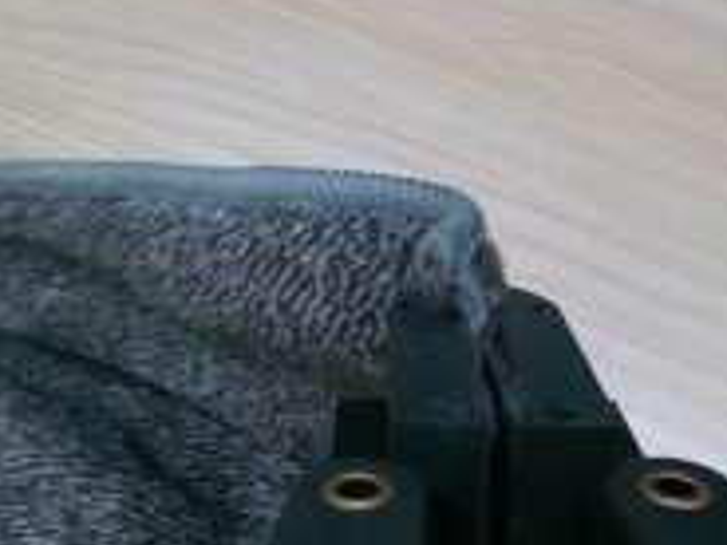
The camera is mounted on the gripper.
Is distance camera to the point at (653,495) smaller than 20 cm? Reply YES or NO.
YES.

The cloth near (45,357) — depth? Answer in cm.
About 19.2 cm.

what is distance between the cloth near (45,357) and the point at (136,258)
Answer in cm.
About 5.1 cm.

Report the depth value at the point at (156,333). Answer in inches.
About 6.9 in.

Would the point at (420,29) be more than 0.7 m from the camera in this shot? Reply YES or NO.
NO.

